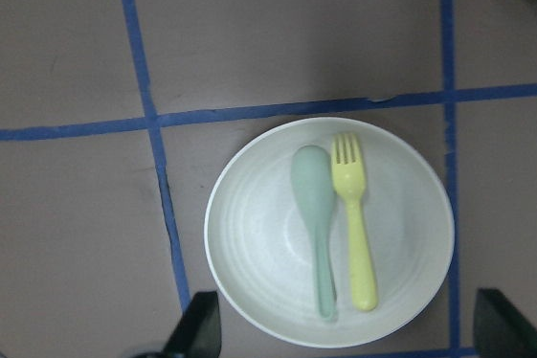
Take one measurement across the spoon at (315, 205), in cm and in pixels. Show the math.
Physical span ≈ 15.6 cm
Edges: (306, 145), (333, 317)
Span in the image = sqrt((333 - 306)^2 + (317 - 145)^2) = 174 px
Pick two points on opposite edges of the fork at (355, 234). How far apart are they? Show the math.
Physical span ≈ 15.2 cm
Edges: (343, 133), (365, 310)
Span in the image = sqrt((365 - 343)^2 + (310 - 133)^2) = 178 px
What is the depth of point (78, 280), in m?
0.394
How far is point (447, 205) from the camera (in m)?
0.358
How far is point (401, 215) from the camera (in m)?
0.380
